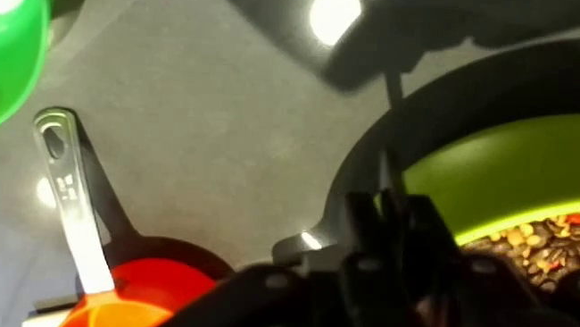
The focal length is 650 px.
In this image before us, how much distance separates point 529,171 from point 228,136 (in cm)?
12.6

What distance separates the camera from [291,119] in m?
0.273

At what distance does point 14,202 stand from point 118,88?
88 millimetres

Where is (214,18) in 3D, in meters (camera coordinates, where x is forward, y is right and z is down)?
(0.245, -0.028, -0.054)

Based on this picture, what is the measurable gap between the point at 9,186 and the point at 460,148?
7.97 inches

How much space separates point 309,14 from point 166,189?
0.355 ft

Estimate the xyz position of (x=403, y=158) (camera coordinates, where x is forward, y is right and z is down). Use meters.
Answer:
(0.283, 0.049, -0.002)

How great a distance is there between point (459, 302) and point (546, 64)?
0.523 ft

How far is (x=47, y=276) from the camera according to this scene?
0.338 metres

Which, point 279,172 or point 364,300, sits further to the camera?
point 279,172

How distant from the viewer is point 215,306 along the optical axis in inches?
4.37

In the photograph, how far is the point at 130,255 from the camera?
32.7 centimetres

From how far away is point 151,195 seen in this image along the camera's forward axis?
30.2 centimetres

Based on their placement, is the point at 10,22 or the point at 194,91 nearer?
the point at 10,22

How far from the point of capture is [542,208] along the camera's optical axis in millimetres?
188

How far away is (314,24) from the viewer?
246 millimetres

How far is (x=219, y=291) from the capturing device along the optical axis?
11.6 centimetres

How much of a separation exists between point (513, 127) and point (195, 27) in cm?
12.1

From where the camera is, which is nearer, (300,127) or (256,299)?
(256,299)

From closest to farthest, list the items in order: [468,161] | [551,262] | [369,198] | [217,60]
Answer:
[369,198] < [468,161] < [217,60] < [551,262]

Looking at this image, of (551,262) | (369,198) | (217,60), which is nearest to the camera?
(369,198)

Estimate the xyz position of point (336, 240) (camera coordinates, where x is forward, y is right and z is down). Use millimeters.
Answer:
(315, 22, 37)

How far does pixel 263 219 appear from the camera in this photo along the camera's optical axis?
12.17 inches
